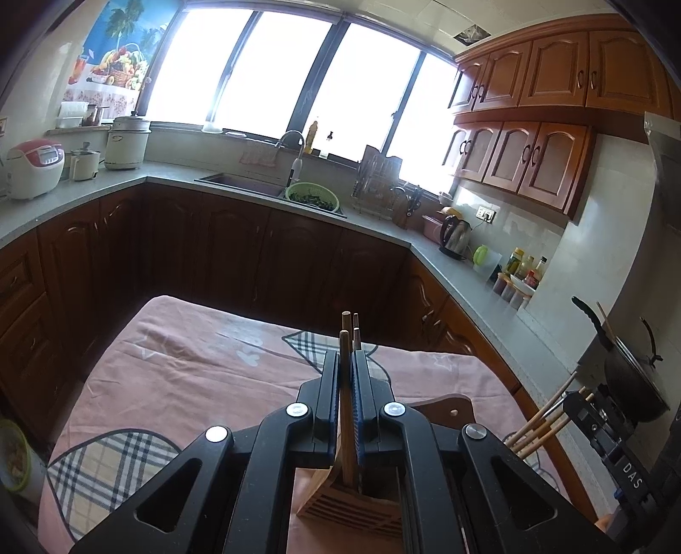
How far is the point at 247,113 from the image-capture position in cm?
144.0

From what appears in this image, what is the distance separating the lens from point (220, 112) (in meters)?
1.395

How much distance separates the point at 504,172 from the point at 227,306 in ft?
5.421

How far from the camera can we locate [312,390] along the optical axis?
3.73 inches

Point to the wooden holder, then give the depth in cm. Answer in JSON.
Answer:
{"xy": [341, 503], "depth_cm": 15.2}

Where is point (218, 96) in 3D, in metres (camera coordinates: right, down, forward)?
(-0.864, -1.359, 1.307)

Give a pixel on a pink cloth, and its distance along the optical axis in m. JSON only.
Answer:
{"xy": [192, 362], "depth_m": 0.322}

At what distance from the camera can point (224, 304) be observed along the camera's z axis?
1.340 m

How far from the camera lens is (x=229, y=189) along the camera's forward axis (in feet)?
3.546

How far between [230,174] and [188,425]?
5.387ft

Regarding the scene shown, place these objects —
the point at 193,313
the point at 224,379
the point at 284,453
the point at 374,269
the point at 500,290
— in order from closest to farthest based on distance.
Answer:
the point at 284,453
the point at 224,379
the point at 193,313
the point at 500,290
the point at 374,269

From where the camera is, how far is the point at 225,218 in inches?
43.78

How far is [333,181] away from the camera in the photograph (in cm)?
160.4

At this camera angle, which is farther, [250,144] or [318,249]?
[250,144]

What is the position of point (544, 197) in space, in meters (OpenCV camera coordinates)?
(0.853, -0.401, 0.822)

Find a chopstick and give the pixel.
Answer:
(347, 409)

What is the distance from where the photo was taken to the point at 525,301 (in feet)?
3.046

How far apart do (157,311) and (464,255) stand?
1.689 m

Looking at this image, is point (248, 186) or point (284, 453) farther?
point (248, 186)

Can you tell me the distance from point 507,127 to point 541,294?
3.055 ft
